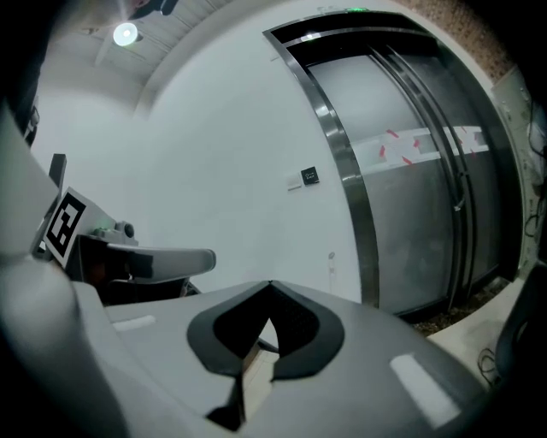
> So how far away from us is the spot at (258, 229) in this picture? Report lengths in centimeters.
I'd say 76.9 centimeters.
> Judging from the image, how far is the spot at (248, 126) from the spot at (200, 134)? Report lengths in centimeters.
They're about 46.2 centimeters apart.
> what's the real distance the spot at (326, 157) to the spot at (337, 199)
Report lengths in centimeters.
It's about 22.0 centimeters.
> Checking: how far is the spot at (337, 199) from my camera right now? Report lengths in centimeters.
I'd estimate 60.2 centimeters.
